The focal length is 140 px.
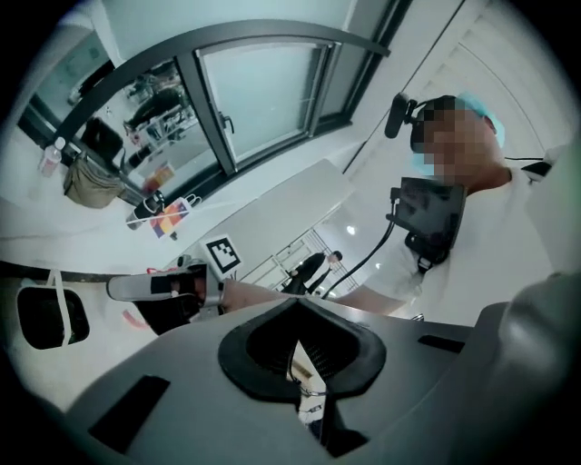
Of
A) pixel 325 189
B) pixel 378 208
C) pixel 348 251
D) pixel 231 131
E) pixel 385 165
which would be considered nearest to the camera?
pixel 231 131

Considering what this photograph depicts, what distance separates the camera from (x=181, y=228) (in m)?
0.899

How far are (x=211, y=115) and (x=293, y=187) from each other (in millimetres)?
755

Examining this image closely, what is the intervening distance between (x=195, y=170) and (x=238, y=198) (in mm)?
455

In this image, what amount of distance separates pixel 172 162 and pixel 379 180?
255.1 cm

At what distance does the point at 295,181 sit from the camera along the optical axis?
110.7 centimetres

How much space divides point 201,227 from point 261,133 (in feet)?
2.846

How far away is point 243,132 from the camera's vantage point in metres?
0.816

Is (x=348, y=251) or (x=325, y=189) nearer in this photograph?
(x=325, y=189)

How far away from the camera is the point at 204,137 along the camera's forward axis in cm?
73.6

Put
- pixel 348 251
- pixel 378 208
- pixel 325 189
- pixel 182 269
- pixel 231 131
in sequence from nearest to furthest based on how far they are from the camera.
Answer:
pixel 182 269 → pixel 231 131 → pixel 325 189 → pixel 378 208 → pixel 348 251

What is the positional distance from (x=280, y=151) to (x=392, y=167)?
63.28 inches

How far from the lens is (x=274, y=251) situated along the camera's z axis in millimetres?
967

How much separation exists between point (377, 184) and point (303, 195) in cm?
166.7

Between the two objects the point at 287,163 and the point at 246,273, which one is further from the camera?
the point at 287,163

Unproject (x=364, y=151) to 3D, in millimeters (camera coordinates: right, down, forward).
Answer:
(1020, -1155, 1636)

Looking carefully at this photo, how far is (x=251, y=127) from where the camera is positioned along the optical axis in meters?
0.823

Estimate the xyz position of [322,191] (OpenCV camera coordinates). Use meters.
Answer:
(0.258, -0.353, 1.114)

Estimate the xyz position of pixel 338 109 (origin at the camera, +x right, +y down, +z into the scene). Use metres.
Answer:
(0.549, -1.477, 1.262)

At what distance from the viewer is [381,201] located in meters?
2.116

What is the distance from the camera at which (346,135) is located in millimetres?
1341

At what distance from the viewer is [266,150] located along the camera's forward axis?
1050 millimetres

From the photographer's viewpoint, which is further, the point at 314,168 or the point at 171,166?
the point at 314,168
